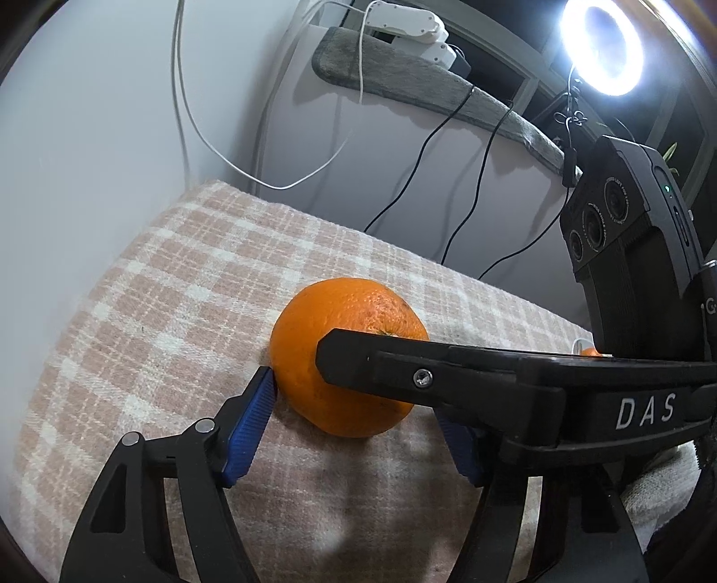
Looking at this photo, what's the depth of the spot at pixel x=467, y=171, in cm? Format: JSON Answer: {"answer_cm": 35.8}
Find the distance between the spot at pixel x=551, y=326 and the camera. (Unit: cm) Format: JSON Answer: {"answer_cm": 28.4}
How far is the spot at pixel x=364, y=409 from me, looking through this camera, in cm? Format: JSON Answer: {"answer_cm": 9.7}
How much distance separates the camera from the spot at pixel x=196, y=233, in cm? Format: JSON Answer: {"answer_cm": 17.3}
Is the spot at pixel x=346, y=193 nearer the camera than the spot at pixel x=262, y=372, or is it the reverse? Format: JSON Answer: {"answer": "spot at pixel x=262, y=372"}
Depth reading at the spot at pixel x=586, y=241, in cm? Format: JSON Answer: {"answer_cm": 9.7}
